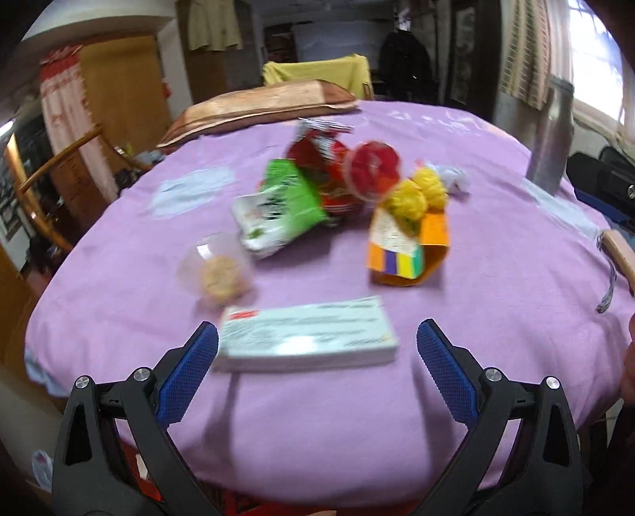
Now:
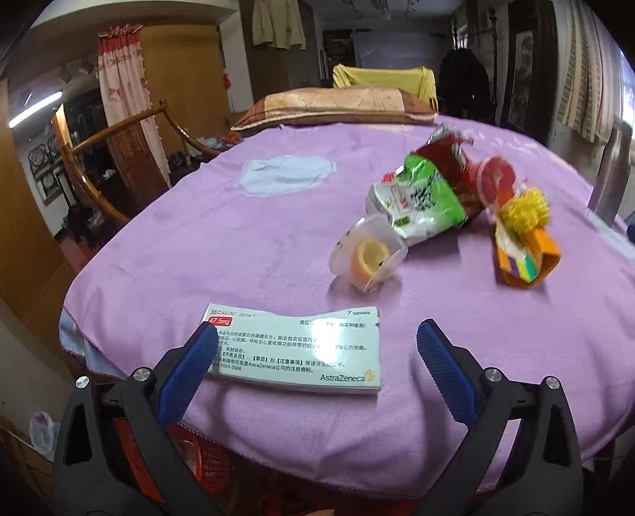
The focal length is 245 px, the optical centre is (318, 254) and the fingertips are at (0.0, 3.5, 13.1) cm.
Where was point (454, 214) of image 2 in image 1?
[306, 218]
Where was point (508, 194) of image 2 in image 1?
[392, 180]
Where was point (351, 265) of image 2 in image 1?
[200, 285]
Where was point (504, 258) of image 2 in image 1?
[377, 256]
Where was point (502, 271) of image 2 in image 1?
[374, 271]
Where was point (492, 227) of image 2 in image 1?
[369, 221]
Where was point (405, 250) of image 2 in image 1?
[246, 265]
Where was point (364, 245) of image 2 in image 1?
[207, 265]
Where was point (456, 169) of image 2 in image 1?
[322, 165]
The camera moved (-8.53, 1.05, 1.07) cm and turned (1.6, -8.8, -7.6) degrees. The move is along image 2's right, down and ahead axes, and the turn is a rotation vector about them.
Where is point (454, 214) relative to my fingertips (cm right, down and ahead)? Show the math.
Same point in image 1: (306, 218)
Lens distortion: too large to triangulate
Estimated depth: about 17.4 cm
Right of the camera: about 10.9 cm
Down from the camera: about -3.2 cm
From the fingertips = (right, down, depth) - fingertips = (10.9, -3.2, 17.4) - (0.0, 3.5, 13.1) = (10.9, -6.7, 4.3) cm
Would the fingertips close on that exact spot? no
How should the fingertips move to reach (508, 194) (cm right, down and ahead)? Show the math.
Same point in image 1: (392, 180)
Lens distortion: too large to triangulate
Estimated depth: about 18.5 cm
Right of the camera: about 19.0 cm
Down from the camera: about -6.0 cm
From the fingertips = (right, down, depth) - fingertips = (19.0, -6.0, 18.5) - (0.0, 3.5, 13.1) = (19.0, -9.5, 5.4) cm
Would the fingertips close on that exact spot? no
